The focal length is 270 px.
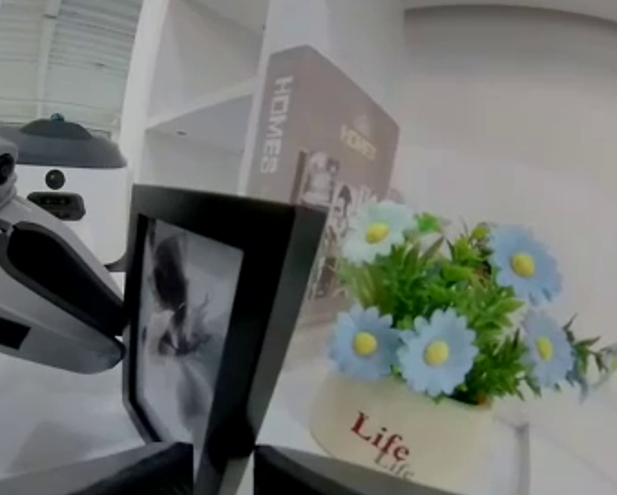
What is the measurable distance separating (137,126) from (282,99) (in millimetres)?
310

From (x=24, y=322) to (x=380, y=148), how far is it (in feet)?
1.07

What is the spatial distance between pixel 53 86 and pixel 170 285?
4906 mm

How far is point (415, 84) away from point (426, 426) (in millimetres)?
437

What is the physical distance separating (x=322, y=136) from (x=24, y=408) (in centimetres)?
30.6

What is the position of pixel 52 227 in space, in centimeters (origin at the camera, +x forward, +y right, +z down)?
(12.4, -15.3, -2.1)

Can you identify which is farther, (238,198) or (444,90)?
(444,90)

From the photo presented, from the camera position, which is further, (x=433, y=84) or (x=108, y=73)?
(x=108, y=73)

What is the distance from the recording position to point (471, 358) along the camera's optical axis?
114 mm

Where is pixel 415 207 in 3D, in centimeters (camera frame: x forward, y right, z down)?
(40.2, 15.0, -5.8)

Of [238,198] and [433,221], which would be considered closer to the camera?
[238,198]

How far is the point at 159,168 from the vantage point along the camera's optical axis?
1.335ft

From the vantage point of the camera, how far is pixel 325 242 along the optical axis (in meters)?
0.26

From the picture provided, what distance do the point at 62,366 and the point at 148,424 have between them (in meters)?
0.07

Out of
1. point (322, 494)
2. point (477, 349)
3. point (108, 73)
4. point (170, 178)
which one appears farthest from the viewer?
point (108, 73)

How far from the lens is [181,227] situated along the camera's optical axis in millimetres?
111

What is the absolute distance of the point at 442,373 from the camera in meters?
0.11

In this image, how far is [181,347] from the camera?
0.11m

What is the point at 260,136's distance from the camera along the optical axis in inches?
8.52

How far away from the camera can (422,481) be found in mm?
136

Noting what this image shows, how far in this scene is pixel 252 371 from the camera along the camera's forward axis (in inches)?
3.46

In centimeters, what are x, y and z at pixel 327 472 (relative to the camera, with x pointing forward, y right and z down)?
(7.1, 1.1, 6.9)

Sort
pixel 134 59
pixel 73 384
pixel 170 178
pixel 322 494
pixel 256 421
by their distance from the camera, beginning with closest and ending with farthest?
pixel 322 494 < pixel 256 421 < pixel 73 384 < pixel 170 178 < pixel 134 59
